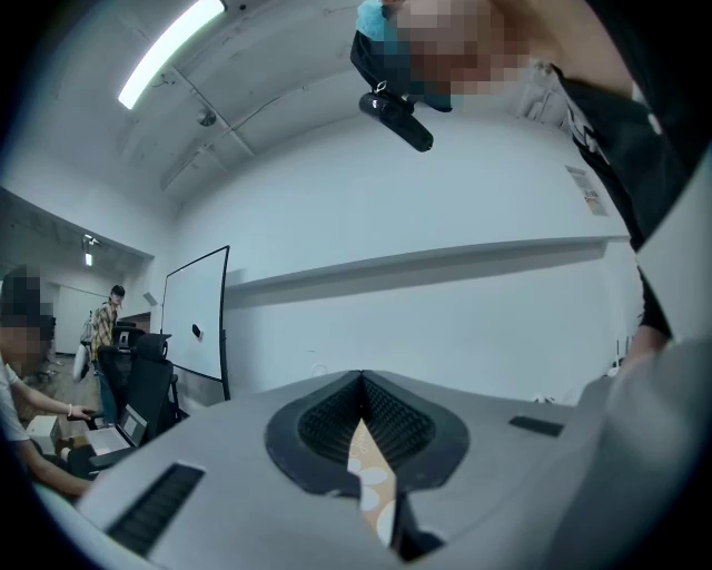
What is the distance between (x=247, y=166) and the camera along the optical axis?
4.645ft

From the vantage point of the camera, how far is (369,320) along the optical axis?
954 mm

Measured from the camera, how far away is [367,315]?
961 mm

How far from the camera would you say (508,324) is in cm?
74.5

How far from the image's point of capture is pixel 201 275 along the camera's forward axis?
3.266 ft

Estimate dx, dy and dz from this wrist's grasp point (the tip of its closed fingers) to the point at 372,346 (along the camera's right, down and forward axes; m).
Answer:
(0.077, 0.296, 0.814)

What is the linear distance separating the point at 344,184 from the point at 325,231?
1.215 ft

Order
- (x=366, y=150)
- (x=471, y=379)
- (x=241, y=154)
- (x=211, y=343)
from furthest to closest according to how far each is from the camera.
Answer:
(x=241, y=154) > (x=366, y=150) > (x=211, y=343) > (x=471, y=379)

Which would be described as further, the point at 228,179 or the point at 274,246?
the point at 228,179

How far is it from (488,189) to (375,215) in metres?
0.743

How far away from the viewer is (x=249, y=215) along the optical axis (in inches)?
47.42

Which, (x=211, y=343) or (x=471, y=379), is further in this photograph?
(x=211, y=343)

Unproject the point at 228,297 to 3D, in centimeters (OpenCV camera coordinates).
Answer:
(-114.6, 10.7, 128.0)

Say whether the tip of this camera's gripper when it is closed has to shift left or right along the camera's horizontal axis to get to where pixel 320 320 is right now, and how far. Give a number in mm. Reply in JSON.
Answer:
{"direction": "left", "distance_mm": 237}

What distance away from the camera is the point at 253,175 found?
133.8cm

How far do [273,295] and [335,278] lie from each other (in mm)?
503

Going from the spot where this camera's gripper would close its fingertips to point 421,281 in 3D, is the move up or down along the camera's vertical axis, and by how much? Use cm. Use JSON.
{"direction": "up", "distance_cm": 8.0}

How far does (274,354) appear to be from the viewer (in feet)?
3.527

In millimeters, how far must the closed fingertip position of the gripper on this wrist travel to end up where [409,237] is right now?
848

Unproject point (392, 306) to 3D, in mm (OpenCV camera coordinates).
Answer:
(197, 119, 934)

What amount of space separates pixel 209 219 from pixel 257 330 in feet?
4.459

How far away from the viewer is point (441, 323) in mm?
850

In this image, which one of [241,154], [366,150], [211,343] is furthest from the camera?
[241,154]

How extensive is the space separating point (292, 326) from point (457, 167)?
1.536 meters

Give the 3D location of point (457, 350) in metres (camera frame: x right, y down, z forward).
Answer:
(0.546, 0.351, 0.801)

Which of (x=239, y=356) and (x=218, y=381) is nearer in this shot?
(x=218, y=381)

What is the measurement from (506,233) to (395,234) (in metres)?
0.641
